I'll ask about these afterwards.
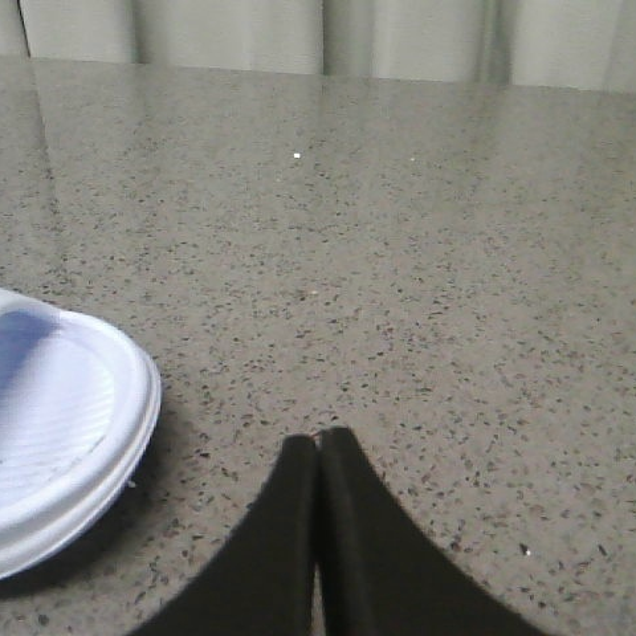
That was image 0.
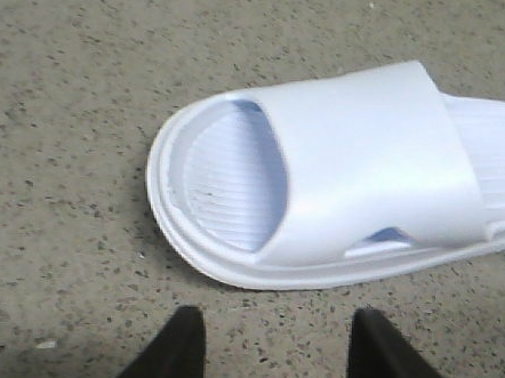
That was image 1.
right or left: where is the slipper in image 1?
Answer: right
